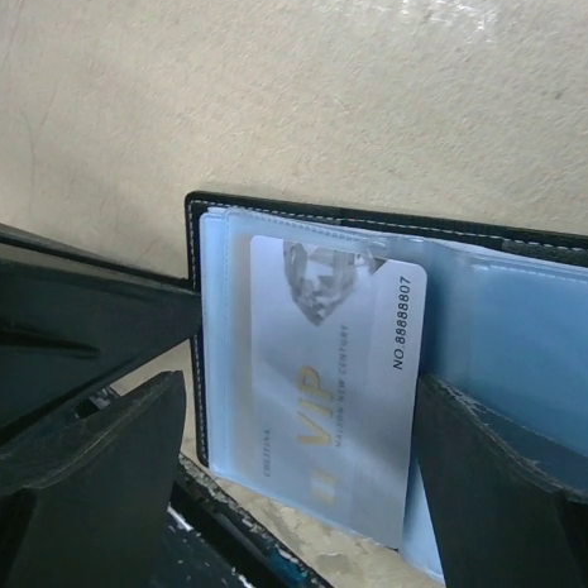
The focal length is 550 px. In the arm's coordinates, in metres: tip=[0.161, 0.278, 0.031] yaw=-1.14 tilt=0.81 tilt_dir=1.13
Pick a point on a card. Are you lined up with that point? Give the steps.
Card: pixel (330, 374)
Where the gripper would land, going straight down: (320, 374)
Offset right in the image ≈ 0.004 m
Offset up in the image ≈ 0.001 m
Image right, in the arm's axes = (cos(yaw), sin(yaw)) = (cos(-1.14), sin(-1.14)) = (0.418, -0.909)
Image up, in the arm's axes = (-sin(yaw), cos(yaw)) = (0.909, 0.418)
Move = offset right * image right + offset up * image up = 0.004 * (0.418, -0.909) + 0.001 * (0.909, 0.418) = (0.003, -0.003) m
New position = tip + move = (0.161, 0.278) + (0.003, -0.003) = (0.164, 0.275) m
Distance to move = sqrt(0.003^2 + (-0.003)^2) = 0.004 m
Lined up (within 0.02 m)? 0.004 < 0.02, so yes
